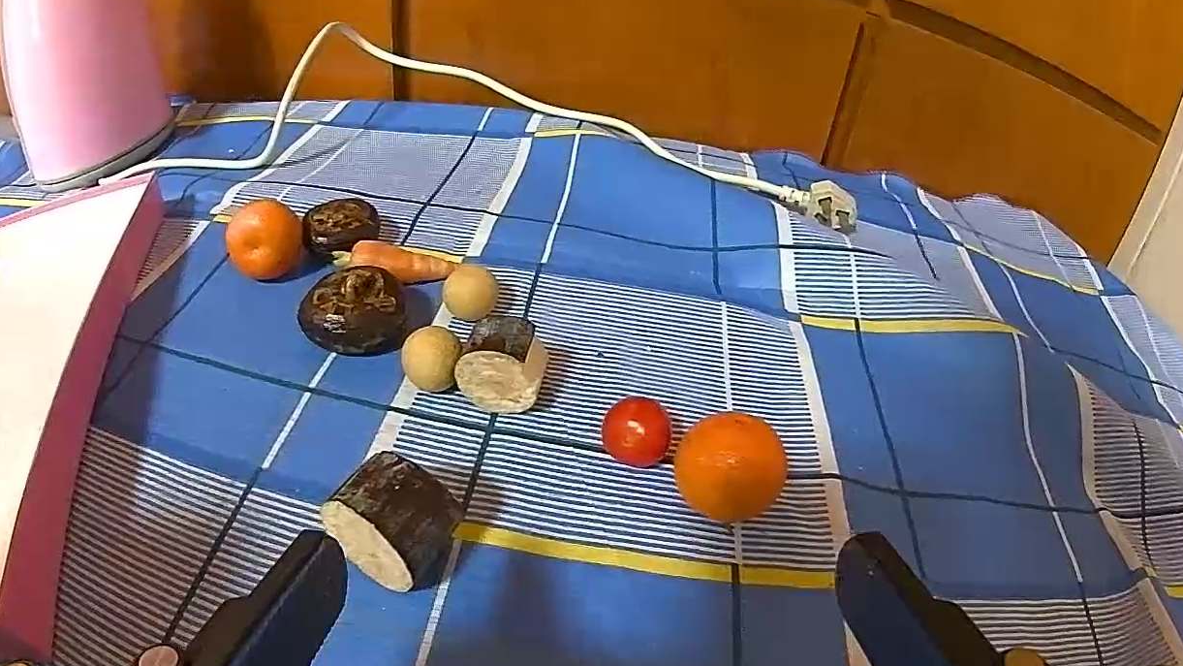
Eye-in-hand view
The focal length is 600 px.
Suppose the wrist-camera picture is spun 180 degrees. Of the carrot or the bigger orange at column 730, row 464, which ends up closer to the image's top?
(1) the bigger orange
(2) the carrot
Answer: 1
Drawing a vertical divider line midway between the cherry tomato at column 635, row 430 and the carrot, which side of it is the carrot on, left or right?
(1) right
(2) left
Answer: 2
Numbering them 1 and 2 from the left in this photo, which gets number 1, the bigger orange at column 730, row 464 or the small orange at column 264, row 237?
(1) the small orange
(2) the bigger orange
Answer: 1
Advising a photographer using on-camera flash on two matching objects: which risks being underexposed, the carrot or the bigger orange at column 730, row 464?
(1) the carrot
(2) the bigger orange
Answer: 1
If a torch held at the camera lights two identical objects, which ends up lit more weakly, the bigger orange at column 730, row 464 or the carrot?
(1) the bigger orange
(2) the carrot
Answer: 2
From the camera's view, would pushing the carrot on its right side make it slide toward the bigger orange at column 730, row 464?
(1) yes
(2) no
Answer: 2
